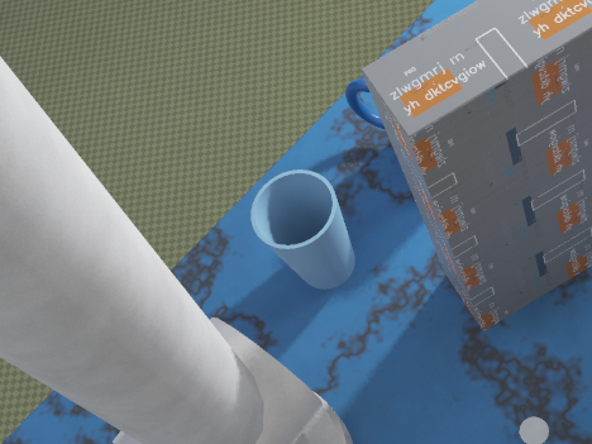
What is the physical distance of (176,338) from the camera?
456mm

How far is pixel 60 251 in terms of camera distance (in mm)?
333

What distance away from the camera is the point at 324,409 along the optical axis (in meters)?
0.770

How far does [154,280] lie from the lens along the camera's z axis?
422mm

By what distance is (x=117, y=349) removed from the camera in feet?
1.346

